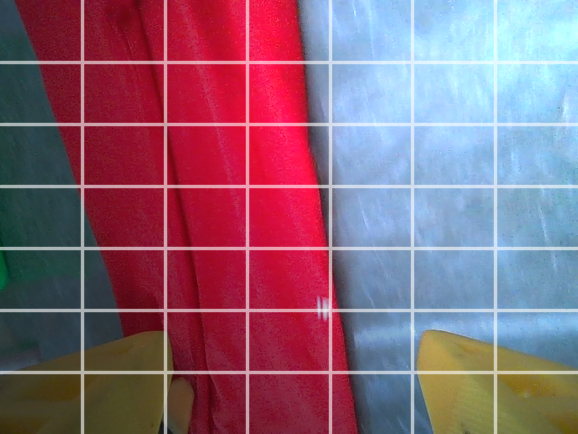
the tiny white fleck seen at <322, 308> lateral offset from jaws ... right 0.7 inches
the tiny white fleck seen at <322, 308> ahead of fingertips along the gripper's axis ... 3.5 inches
